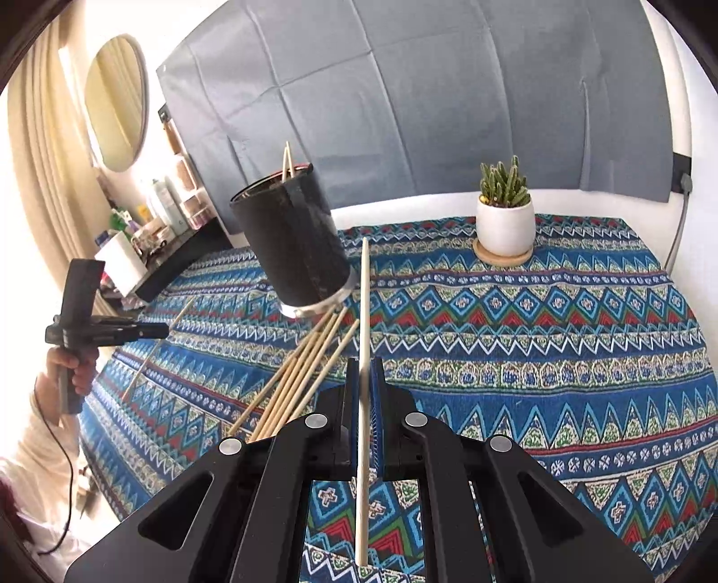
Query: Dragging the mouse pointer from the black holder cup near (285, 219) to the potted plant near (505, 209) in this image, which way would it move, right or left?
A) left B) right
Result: B
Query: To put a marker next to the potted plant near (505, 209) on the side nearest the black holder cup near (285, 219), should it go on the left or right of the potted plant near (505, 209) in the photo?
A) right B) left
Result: B
